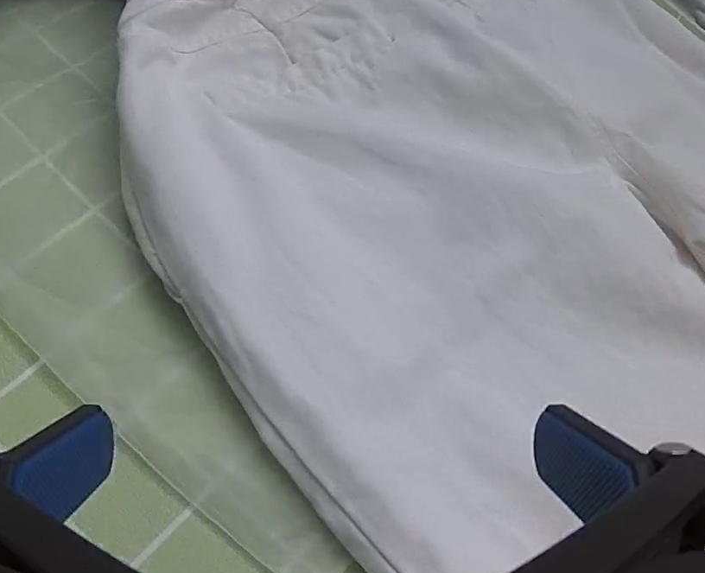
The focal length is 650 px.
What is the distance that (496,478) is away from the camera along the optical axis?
0.806ft

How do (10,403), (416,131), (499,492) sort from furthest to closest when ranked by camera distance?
(416,131), (499,492), (10,403)

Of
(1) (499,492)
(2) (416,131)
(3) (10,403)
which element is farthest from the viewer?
(2) (416,131)

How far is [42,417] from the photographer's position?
8.29 inches

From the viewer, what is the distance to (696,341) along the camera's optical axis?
33.5cm

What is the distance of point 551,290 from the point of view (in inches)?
11.66

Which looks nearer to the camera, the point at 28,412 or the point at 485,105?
the point at 28,412

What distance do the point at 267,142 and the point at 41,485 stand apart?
0.205 metres

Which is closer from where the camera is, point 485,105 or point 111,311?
point 111,311

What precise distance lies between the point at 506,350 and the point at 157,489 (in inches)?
6.15

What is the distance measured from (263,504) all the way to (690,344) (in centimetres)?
25.6

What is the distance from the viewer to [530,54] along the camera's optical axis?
1.289 feet

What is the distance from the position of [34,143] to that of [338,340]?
16.6 cm

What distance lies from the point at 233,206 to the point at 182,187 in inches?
0.86

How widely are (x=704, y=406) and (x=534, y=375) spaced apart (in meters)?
0.128

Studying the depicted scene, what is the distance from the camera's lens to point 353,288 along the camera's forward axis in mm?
256

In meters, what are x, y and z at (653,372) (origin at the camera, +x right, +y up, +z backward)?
(0.160, -0.047, -0.314)

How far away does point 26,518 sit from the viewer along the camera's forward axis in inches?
2.97

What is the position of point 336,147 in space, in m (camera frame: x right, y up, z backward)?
(-0.007, 0.063, -0.287)

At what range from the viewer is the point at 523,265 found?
0.293 m

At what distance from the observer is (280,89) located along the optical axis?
302mm

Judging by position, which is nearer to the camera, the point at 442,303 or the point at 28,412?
the point at 28,412

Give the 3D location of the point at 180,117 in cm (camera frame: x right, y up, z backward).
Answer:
(-7.4, 7.2, -26.2)
